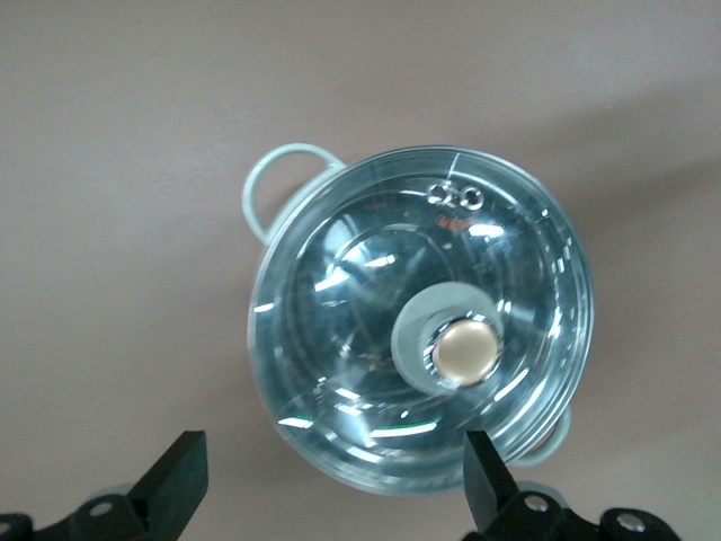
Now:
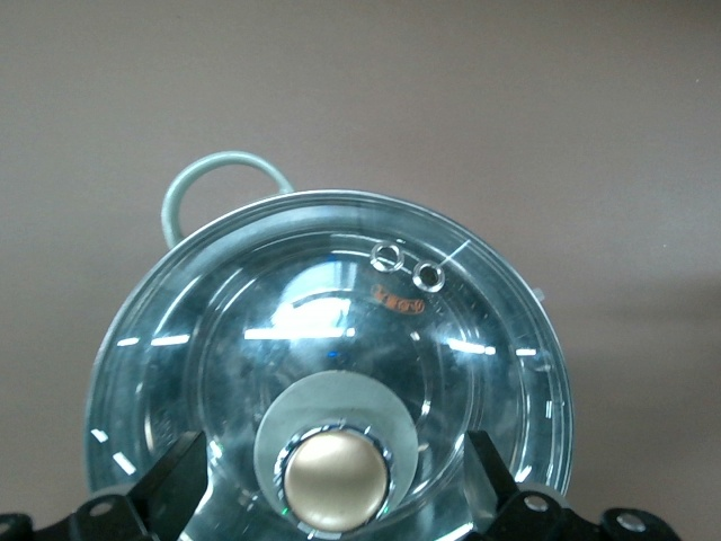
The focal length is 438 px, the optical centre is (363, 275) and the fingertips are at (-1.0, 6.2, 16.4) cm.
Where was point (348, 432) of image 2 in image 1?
[465, 319]
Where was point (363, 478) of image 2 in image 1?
[484, 344]
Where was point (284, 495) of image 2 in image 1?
[437, 372]
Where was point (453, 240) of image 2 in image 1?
[479, 165]
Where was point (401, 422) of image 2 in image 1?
[486, 304]
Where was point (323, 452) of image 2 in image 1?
[456, 336]
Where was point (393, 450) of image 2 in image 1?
[490, 322]
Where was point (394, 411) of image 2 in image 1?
[479, 299]
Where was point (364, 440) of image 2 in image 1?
[476, 321]
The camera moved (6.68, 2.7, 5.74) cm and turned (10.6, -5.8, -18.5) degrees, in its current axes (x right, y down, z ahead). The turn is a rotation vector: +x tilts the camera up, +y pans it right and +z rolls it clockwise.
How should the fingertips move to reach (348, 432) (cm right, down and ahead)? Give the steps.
Match in image 1: (465, 319)
Lens distortion: small
Without the rotation = (465, 319) rotated by (-10.6, 5.8, 18.5) degrees = (484, 445)
Shift in x = 484 - 348 = 136 px
Pixels from centre = 484 - 363 = 121 px
Depth = (focal length × move right - pixels from centre × move ahead) / shift = (438 × 6.68 - 121 × 5.74) / 136 = (2925.84 - 694.54) / 136 = 2231.3 / 136 = 16.4 cm
Right of the camera = (x - centre x) × depth / focal length = (348 - 363) × 16.4 / 438 = -0.6 cm
Down from the camera = (y - centre y) × depth / focal length = (432 - 275) × 16.4 / 438 = 5.9 cm
From the fingertips = (right, down, depth) - fingertips = (-0.6, 5.9, 16.4) - (-1.0, 6.2, 16.4) = (0.4, -0.3, 0.0) cm
Between the fingers? yes
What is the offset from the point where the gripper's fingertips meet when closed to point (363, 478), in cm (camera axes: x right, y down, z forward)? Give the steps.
Match in image 1: (484, 344)
Lens distortion: small
Without the rotation = (484, 344) rotated by (-10.6, 5.8, 18.5) degrees = (496, 479)
Shift in x = 496 - 363 = 133 px
Pixels from centre = 496 - 363 = 133 px
Depth = (focal length × move right - pixels from centre × move ahead) / shift = (438 × 6.68 - 133 × 5.74) / 133 = (2925.84 - 763.42) / 133 = 2162.42 / 133 = 16.3 cm
Right of the camera = (x - centre x) × depth / focal length = (363 - 363) × 16.3 / 438 = 0.0 cm
Down from the camera = (y - centre y) × depth / focal length = (478 - 275) × 16.3 / 438 = 7.6 cm
From the fingertips = (right, down, depth) - fingertips = (0.0, 7.6, 16.3) - (-1.0, 6.2, 16.4) = (1.0, 1.4, -0.1) cm
Between the fingers? maybe
